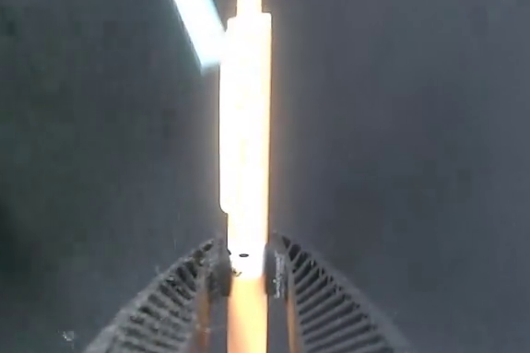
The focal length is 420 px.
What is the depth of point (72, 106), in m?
0.221
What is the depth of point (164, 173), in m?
0.228
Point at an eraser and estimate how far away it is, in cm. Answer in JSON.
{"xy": [195, 14], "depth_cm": 24.1}
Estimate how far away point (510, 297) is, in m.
0.271
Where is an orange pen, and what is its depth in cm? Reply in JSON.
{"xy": [246, 115], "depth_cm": 12.8}
